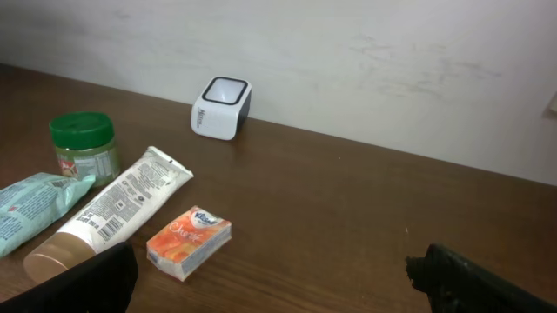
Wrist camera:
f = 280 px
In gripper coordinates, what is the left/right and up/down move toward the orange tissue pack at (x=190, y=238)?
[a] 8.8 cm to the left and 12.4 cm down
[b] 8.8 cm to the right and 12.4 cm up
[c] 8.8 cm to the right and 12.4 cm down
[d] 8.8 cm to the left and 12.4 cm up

[a]

